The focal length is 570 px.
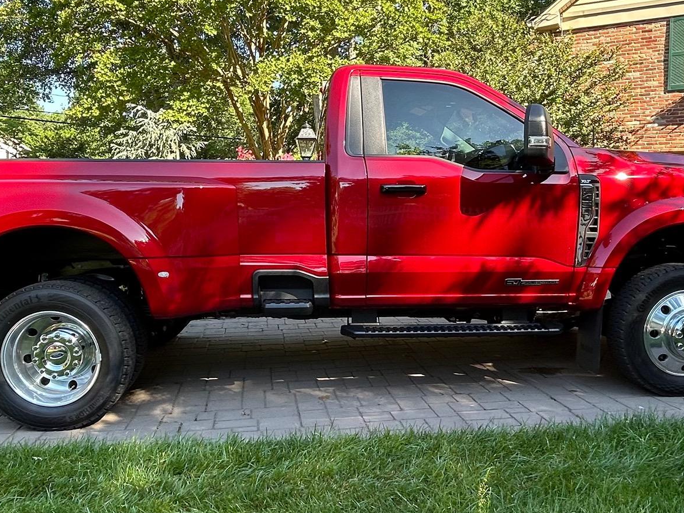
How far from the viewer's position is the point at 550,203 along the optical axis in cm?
371

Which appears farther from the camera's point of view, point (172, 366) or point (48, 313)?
point (172, 366)

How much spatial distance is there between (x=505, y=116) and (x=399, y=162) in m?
0.83

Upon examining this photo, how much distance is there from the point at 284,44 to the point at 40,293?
8.96 m

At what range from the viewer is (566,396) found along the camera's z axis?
4.04 metres

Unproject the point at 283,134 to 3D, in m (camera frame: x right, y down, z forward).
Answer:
(-1.39, -2.89, 13.21)

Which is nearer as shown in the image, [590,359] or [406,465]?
[406,465]

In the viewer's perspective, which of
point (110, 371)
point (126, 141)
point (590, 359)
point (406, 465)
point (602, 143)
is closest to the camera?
point (406, 465)

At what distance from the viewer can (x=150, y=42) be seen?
10894mm

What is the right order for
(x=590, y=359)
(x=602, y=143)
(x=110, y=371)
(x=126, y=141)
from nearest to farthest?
(x=110, y=371)
(x=590, y=359)
(x=602, y=143)
(x=126, y=141)

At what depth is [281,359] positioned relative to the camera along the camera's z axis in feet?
16.4

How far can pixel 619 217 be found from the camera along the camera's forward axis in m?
3.80

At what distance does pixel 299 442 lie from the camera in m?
3.13

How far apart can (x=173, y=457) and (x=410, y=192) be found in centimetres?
202

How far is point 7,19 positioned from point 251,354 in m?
12.3

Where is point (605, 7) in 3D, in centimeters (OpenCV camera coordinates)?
(528, -500, 1121)

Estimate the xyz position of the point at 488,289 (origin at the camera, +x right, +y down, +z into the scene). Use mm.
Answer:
(959, 208, 3801)

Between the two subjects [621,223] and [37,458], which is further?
[621,223]

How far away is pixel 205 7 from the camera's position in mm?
9284

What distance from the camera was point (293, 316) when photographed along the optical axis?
12.2 feet

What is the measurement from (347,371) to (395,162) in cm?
183

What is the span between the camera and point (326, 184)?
141 inches

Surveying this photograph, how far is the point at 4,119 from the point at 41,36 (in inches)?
377
